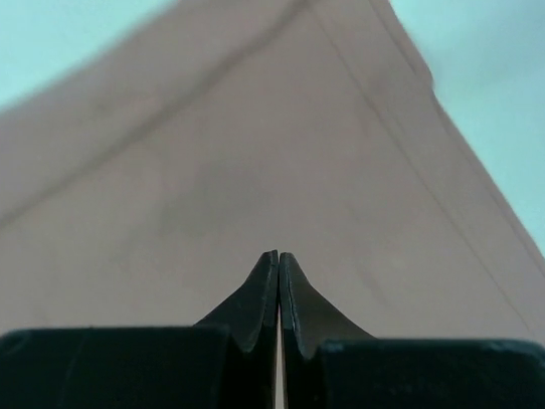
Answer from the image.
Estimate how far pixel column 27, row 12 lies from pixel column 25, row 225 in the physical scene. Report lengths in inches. approximately 4.6 inches
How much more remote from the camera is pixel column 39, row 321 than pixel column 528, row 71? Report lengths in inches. approximately 1.8 inches
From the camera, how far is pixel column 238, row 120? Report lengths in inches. approximately 8.6 inches
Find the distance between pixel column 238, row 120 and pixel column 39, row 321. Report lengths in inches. approximately 7.2 inches
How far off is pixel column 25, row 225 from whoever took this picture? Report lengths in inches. approximately 9.3 inches
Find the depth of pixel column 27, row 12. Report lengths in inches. approximately 8.1 inches
